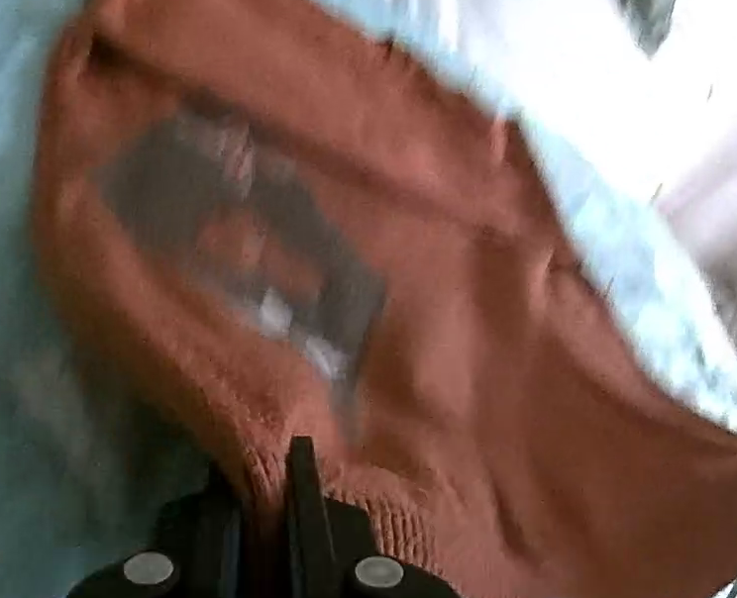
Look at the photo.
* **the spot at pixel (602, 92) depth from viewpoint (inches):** 37
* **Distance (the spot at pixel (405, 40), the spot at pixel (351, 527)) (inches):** 27
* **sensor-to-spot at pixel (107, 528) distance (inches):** 6
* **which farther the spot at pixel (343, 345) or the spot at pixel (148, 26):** spot at pixel (148, 26)
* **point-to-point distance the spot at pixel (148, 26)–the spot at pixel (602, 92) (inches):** 32
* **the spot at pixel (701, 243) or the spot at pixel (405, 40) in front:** spot at pixel (405, 40)
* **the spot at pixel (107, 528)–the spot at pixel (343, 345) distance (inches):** 6
